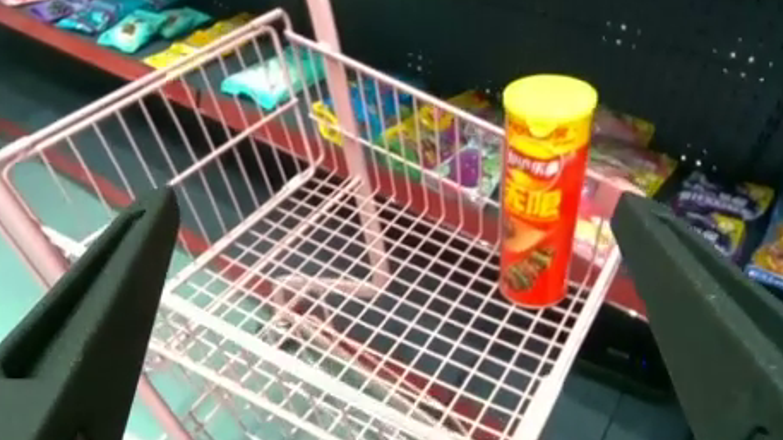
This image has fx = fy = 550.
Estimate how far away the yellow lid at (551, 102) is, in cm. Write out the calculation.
Real span ≈ 6.9 cm
Edges: (505, 106), (597, 99)
Apparent span = sqrt((597 - 505)^2 + (106 - 99)^2) = 92 px
Depth = focal length * real span / apparent span = 550 * 6.9 / 92 = 41.2 cm
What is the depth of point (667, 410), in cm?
97.7
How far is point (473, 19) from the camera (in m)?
0.933
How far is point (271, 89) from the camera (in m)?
0.957
